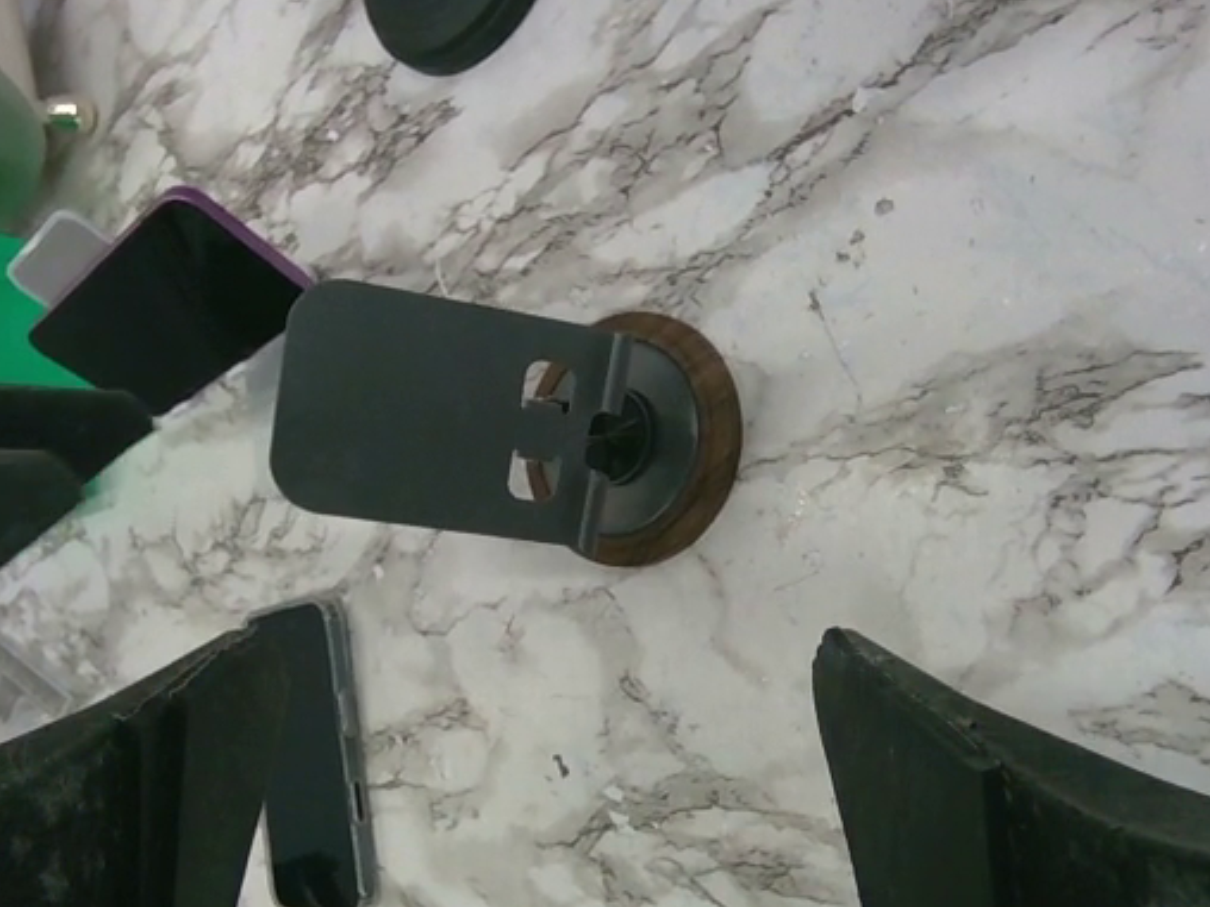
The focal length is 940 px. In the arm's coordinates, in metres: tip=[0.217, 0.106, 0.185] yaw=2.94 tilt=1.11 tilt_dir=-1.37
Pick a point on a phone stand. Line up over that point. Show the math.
Phone stand: at (441, 415)
Spot straight below the gripper: (918, 632)
Offset right in the image ≈ -0.102 m
Offset up in the image ≈ 0.067 m
Image right, in the arm's axes = (cos(yaw), sin(yaw)) = (cos(2.94), sin(2.94)) = (-0.980, 0.200)
Image up, in the arm's axes = (-sin(yaw), cos(yaw)) = (-0.200, -0.980)
Move = offset right × image right + offset up × image up = -0.102 × (-0.980, 0.200) + 0.067 × (-0.200, -0.980) = (0.087, -0.086) m
Target = tip + move = (0.217, 0.106) + (0.087, -0.086) = (0.304, 0.020) m
Distance to move = √(0.087² + (-0.086)²) = 0.122 m
Lined up before moving (within 0.02 m)? 0.122 ≥ 0.02, so no
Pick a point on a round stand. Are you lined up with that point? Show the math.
Round stand: at (670, 453)
Spot straight below the gripper: (918, 632)
Offset right in the image ≈ -0.077 m
Offset up in the image ≈ 0.063 m
Image right, in the arm's axes = (cos(yaw), sin(yaw)) = (cos(2.94), sin(2.94)) = (-0.980, 0.200)
Image up, in the arm's axes = (-sin(yaw), cos(yaw)) = (-0.200, -0.980)
Move = offset right × image right + offset up × image up = -0.077 × (-0.980, 0.200) + 0.063 × (-0.200, -0.980) = (0.063, -0.077) m
Target = tip + move = (0.217, 0.106) + (0.063, -0.077) = (0.280, 0.029) m
Distance to move = √(0.063² + (-0.077)²) = 0.099 m
Lined up (within 0.02 m)? 0.099 ≥ 0.02, so no
